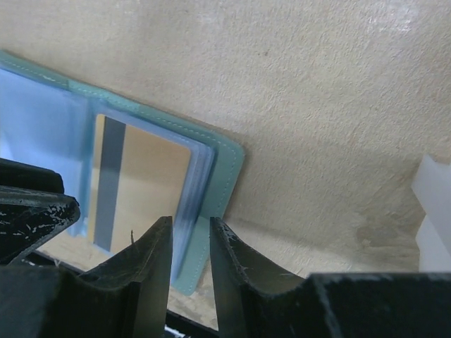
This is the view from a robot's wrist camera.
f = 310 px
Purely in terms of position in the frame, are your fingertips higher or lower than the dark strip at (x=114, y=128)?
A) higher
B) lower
B
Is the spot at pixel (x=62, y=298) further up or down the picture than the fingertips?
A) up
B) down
B
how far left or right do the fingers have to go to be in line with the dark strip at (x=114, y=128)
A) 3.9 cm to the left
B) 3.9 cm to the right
A
